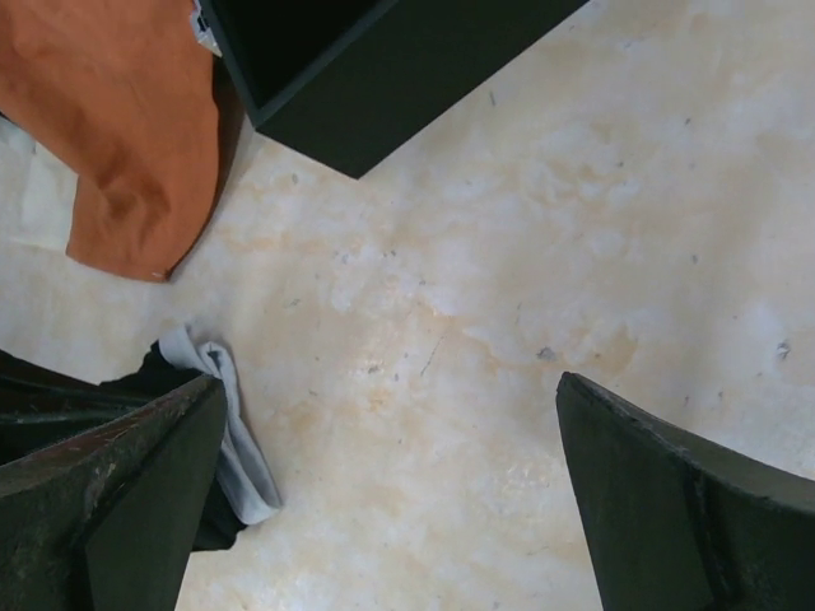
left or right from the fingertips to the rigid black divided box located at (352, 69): left
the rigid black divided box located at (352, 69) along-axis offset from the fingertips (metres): 0.124
